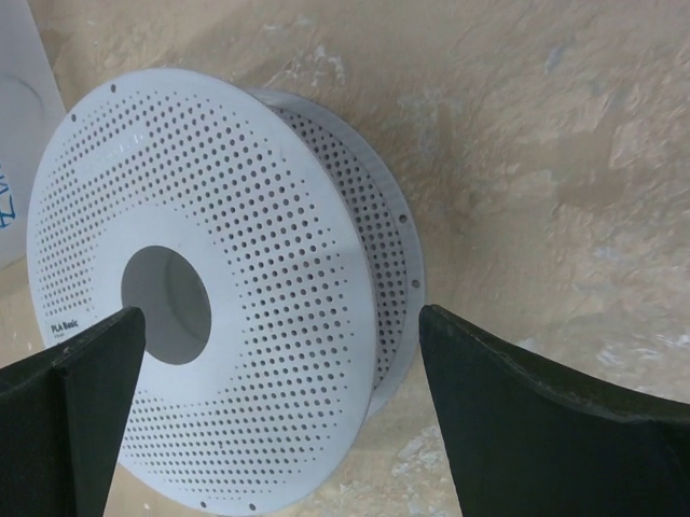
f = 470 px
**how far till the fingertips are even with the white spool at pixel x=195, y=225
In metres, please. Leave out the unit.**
0.05

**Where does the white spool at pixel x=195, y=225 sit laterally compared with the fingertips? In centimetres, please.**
left 3

